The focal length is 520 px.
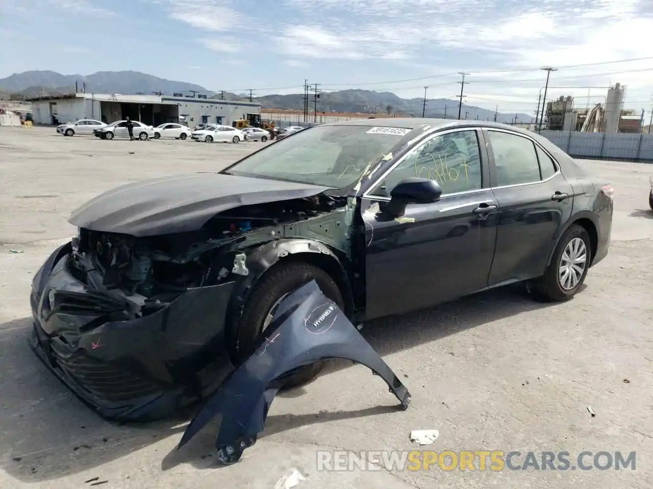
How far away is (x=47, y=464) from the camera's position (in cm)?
254

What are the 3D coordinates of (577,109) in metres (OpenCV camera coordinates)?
(30.42, -16.37, 63.41)

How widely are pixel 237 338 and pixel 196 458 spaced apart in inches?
25.0

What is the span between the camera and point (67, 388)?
3.23m

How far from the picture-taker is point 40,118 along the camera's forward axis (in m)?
69.7

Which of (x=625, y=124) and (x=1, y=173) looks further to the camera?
(x=625, y=124)

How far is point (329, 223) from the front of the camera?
3.34m

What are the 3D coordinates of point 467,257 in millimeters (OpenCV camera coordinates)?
(1085, 104, 4020)

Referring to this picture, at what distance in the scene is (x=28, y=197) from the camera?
398 inches

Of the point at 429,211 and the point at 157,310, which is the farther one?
the point at 429,211

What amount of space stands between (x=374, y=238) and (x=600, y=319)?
8.59ft

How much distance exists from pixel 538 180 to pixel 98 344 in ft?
12.8

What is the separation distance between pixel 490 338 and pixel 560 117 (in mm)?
69940

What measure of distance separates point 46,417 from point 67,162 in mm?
17088

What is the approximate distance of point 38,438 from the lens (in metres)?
2.74

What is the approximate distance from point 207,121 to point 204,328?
7150 cm

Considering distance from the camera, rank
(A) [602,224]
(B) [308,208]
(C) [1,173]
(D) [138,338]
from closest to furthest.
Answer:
(D) [138,338], (B) [308,208], (A) [602,224], (C) [1,173]

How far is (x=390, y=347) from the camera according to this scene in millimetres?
4016

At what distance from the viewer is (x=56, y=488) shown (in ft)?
7.75

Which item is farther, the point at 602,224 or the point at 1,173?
the point at 1,173

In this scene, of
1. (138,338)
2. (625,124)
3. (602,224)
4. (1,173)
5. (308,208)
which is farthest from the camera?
(625,124)

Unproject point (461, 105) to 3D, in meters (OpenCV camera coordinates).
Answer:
(18.60, -19.17, 72.06)

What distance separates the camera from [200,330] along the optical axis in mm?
2752
